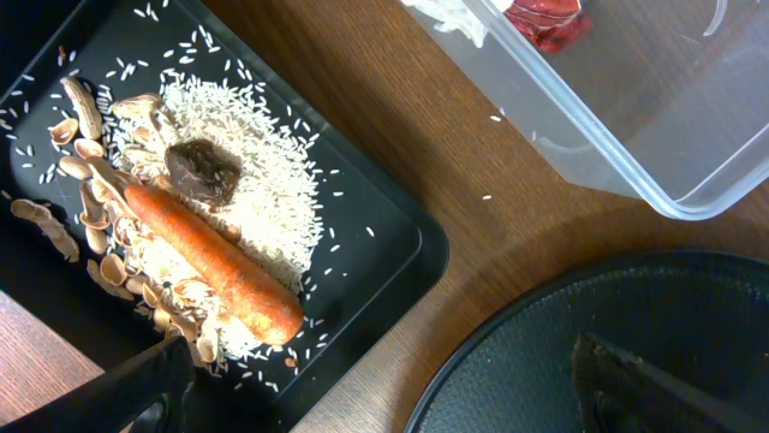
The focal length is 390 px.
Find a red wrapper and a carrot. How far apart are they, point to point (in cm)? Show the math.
Red wrapper: pixel (547, 18), depth ≈ 22.4 cm
Carrot: pixel (212, 260), depth ≈ 22.4 cm
Difference in the image plane ≈ 23.9 cm
Depth difference = 22.4 − 22.4 = 0.0 cm
Straight-line distance = √(difference in the image plane² + depth difference²) = √(23.9² + 0.0²) = 23.9 cm
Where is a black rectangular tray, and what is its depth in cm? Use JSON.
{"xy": [397, 229], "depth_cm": 25.0}
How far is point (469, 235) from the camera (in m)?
0.254
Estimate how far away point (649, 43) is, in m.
0.243
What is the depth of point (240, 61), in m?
0.233
